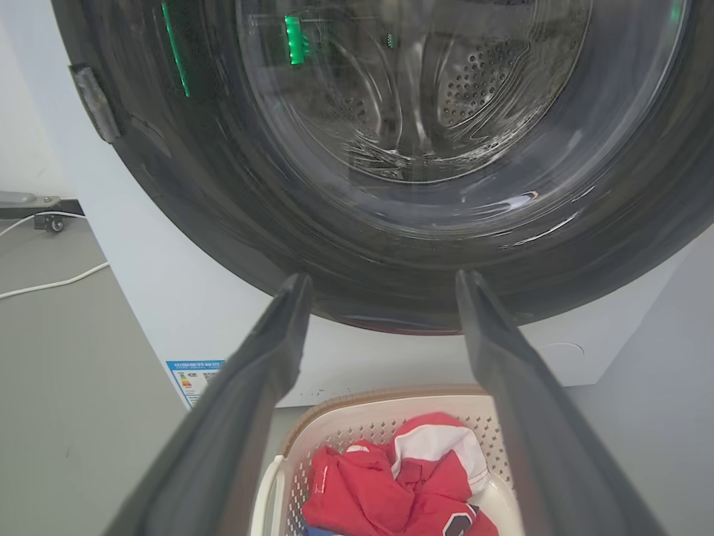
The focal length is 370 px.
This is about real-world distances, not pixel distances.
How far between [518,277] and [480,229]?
0.181 feet

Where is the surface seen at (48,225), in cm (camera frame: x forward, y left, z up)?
(94.4, 74.4, 10.4)

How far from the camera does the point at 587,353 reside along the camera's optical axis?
0.48 m

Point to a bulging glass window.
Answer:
(410, 112)

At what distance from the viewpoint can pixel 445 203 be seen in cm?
34.5

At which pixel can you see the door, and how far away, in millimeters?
(671, 186), 262 millimeters

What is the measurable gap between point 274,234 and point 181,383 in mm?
288

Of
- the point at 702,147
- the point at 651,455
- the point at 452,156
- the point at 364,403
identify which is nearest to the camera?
the point at 702,147

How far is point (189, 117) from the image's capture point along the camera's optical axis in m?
0.26

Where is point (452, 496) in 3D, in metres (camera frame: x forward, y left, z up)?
(0.381, -0.101, -0.243)

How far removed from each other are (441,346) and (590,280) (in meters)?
0.20

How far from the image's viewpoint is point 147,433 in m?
0.54

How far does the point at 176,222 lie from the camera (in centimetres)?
29.7

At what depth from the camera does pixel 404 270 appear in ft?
1.07

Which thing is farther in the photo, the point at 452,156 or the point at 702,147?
the point at 452,156

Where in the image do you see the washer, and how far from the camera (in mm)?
(152,282), 375 mm

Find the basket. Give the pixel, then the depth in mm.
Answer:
[375, 399], 403 mm

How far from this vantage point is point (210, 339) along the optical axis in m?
0.43

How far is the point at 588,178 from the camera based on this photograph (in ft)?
0.95

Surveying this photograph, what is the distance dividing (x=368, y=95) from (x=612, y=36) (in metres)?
0.21
